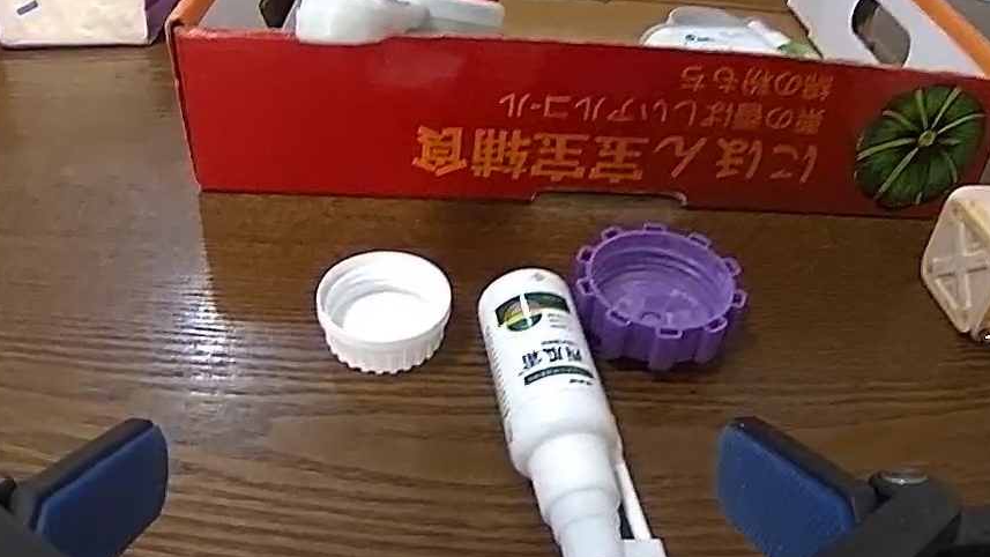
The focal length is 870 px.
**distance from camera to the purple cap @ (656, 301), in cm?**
The purple cap @ (656, 301) sits about 26.9 centimetres away.

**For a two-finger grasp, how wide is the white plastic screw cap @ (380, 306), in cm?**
Just about 4.0 centimetres.

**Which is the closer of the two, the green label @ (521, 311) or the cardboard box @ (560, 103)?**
The closer one is the green label.

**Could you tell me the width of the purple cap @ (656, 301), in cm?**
Around 5.3 centimetres across.

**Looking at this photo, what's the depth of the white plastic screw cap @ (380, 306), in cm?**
About 26.3 centimetres from the camera.

